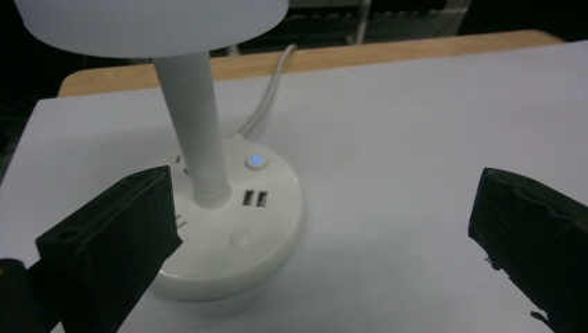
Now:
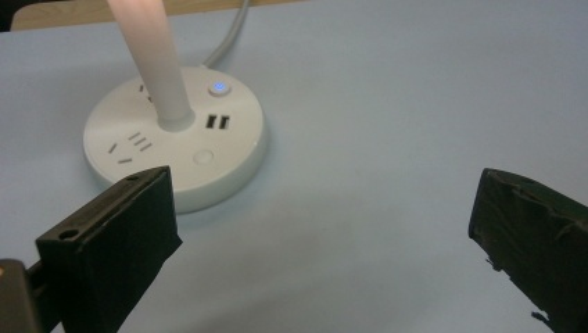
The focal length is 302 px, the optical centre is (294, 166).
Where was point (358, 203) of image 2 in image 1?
[404, 290]
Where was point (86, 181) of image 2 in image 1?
hidden
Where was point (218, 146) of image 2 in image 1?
[255, 225]
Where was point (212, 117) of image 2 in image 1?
[249, 192]
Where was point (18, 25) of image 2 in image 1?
[65, 91]
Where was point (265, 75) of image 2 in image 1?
[298, 143]
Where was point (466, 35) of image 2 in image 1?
[498, 103]
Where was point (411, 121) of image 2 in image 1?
[452, 195]
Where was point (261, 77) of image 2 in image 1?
[294, 145]
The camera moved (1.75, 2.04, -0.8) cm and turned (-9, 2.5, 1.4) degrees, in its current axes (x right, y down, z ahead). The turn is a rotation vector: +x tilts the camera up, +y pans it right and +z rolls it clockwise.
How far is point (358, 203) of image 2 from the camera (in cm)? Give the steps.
Match in image 1: (404, 290)
Lens distortion: small
Without the rotation = (404, 290) rotated by (9, -2.5, -1.4) degrees = (387, 234)
Parallax in y = 234 - 203 = 31 px
Pixels from centre = 234 - 166 = 68 px
Depth = (focal length · move down - pixels from centre · move ahead) / parallax = (302 · 2.04 - 68 · (-0.8)) / 31 = (616.08 - (-54.4)) / 31 = 670.48 / 31 = 21.6 cm
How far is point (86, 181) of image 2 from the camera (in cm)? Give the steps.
Match in image 1: hidden, so can't triangulate
Depth ≈ 20.3 cm
